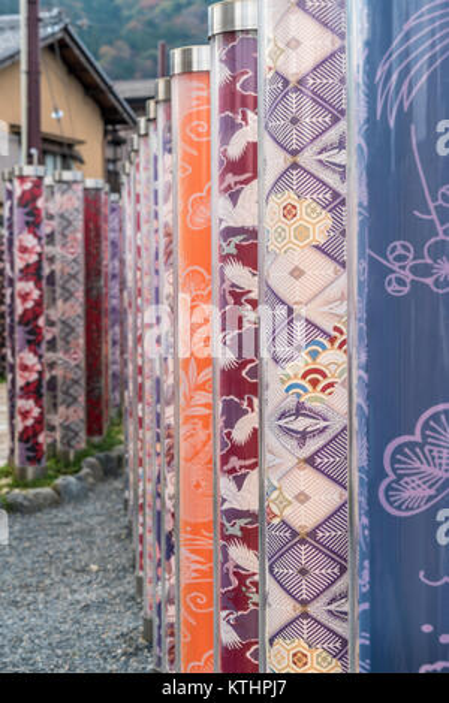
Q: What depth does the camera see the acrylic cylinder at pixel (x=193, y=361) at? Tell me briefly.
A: The camera sees the acrylic cylinder at pixel (x=193, y=361) at a depth of 386.7 cm.
